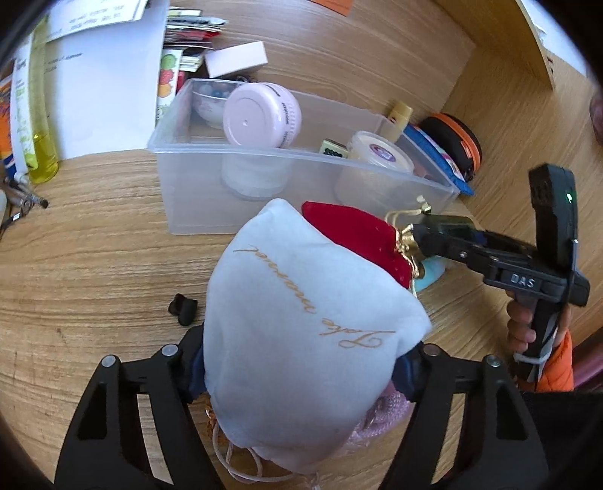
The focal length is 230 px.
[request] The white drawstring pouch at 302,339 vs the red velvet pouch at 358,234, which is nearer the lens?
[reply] white drawstring pouch
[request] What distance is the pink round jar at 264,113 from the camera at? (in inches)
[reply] 5.5
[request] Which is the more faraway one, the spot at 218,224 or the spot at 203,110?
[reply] spot at 203,110
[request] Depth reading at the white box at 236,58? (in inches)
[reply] 7.8
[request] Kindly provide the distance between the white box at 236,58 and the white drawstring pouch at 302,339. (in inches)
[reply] 11.3
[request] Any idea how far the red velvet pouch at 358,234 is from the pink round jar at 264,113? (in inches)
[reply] 4.1
